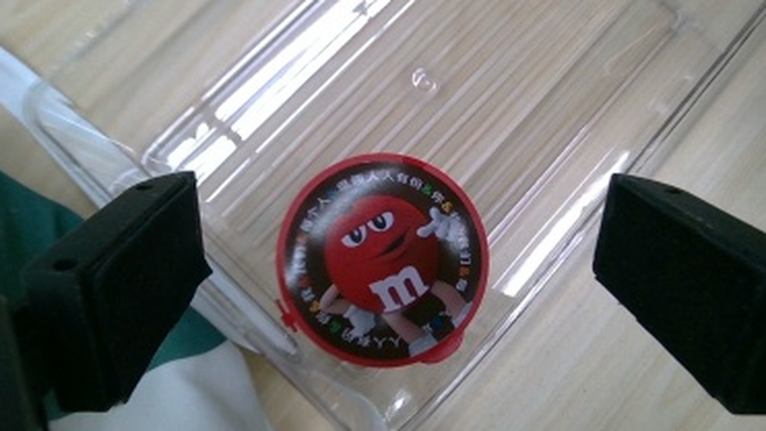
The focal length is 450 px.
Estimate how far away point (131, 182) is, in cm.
21.5
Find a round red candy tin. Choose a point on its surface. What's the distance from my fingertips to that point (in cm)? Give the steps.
Where the fingertips would meet: at (407, 199), depth ≈ 11.2 cm
Round red candy tin: at (385, 252), depth ≈ 13.2 cm
Ahead = object depth - fingertip depth = 13.2 - 11.2 = 2.0 cm
Right of the fingertips ≈ -0.5 cm
Down from the fingertips ≈ 1.6 cm
Total distance = sqrt(ahead^2 + right^2 + down^2) = sqrt(2.0^2 + (-0.5)^2 + 1.6^2) = 2.6 cm
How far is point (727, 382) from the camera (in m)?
0.069
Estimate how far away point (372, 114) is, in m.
0.224
